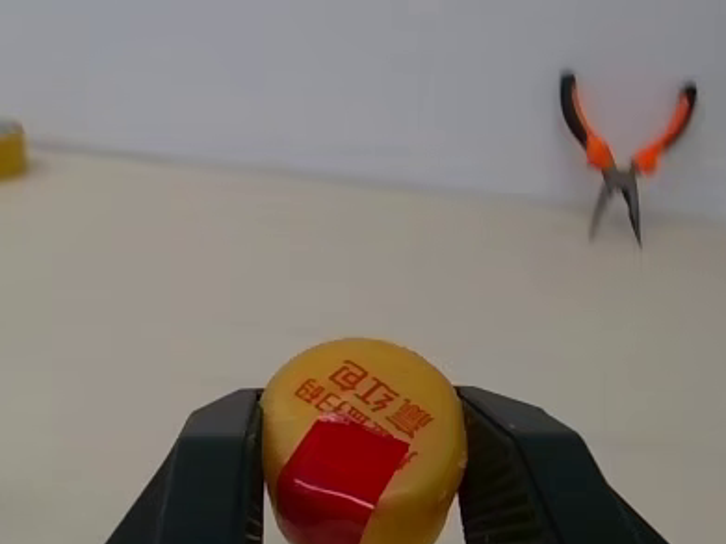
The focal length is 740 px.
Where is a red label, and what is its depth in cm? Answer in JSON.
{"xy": [333, 481], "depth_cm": 8.1}
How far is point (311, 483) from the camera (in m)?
0.082
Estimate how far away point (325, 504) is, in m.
0.081
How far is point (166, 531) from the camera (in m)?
0.069
